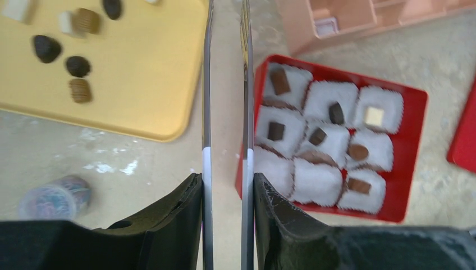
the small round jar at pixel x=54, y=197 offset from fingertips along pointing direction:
5.9 cm
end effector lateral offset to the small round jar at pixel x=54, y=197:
21.7 cm left
